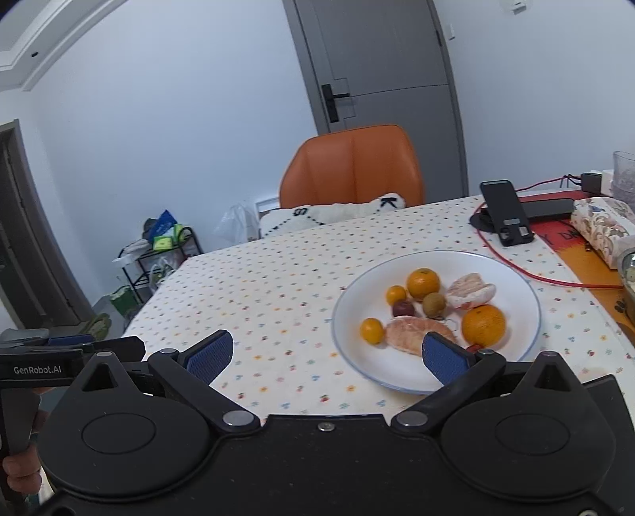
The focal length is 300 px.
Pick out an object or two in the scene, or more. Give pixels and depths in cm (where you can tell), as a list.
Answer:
- small orange (372, 330): 28.2 cm
- white plate (357, 302): 32.5 cm
- phone stand (506, 218): 39.8 cm
- large orange (483, 324): 23.0 cm
- dark red fruit (403, 308): 29.9 cm
- patterned packet (603, 226)

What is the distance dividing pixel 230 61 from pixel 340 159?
118.8 centimetres

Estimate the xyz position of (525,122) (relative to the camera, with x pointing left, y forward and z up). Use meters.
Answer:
(-0.815, 0.912, 0.574)

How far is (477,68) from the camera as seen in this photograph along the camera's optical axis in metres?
1.113

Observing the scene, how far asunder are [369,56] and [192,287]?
1596 millimetres

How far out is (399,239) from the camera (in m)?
0.490

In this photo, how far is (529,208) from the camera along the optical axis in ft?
1.467

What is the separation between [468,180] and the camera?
1.721 metres

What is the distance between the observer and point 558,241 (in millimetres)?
362

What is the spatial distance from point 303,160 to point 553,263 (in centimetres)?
80.9

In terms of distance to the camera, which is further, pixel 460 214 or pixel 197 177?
pixel 197 177

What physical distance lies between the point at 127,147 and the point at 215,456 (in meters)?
2.277

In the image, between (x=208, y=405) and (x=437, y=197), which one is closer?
(x=208, y=405)

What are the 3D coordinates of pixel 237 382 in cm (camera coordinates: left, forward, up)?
(9.6, 29.2, -13.0)

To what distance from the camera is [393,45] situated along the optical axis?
1361 mm

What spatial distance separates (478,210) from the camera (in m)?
0.512

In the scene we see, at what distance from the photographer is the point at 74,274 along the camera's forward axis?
1.976 m

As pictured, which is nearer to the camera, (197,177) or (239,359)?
(239,359)
